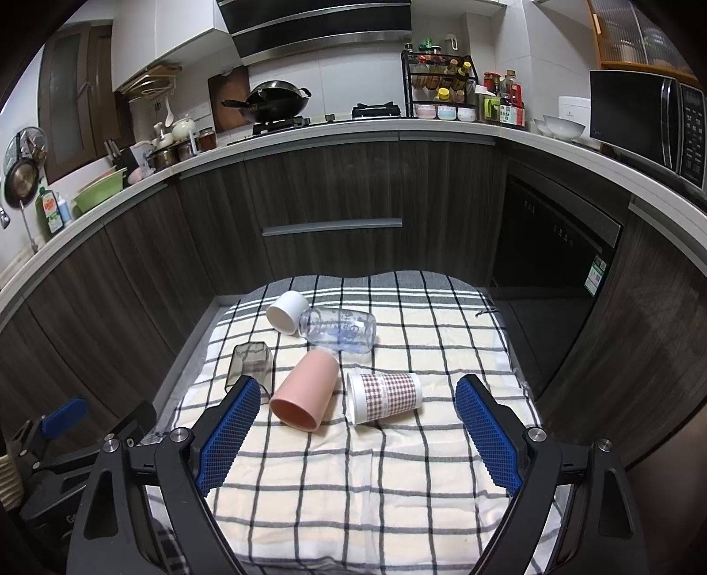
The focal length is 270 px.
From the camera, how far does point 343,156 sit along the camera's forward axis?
0.868 metres

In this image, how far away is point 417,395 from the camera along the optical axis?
0.335 metres

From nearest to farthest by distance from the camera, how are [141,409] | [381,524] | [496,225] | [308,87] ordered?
1. [141,409]
2. [381,524]
3. [496,225]
4. [308,87]

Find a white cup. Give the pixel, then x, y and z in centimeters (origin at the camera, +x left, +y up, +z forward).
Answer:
[287,312], at (12.4, -1.4, 46.9)

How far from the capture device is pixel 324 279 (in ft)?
2.099

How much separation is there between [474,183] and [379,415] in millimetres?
905

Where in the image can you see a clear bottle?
(337, 330)

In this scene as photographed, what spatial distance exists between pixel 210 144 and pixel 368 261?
1.143 metres

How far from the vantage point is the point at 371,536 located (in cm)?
22.6

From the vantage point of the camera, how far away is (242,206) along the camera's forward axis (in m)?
1.006

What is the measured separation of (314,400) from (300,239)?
2.894ft

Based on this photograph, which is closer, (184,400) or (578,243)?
(184,400)

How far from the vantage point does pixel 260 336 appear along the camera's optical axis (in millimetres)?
506

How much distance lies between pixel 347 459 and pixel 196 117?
1.853 meters

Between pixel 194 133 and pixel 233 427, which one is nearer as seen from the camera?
pixel 233 427

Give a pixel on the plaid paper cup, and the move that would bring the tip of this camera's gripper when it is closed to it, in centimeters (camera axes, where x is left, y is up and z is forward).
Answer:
(384, 396), offset (-3.2, -7.8, 19.7)

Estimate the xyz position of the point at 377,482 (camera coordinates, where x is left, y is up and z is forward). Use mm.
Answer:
(-23, -219, 283)

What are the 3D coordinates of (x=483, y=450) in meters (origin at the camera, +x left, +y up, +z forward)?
(-0.046, -0.053, 0.081)

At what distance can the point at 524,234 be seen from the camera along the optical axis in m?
0.748

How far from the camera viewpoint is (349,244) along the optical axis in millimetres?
1095
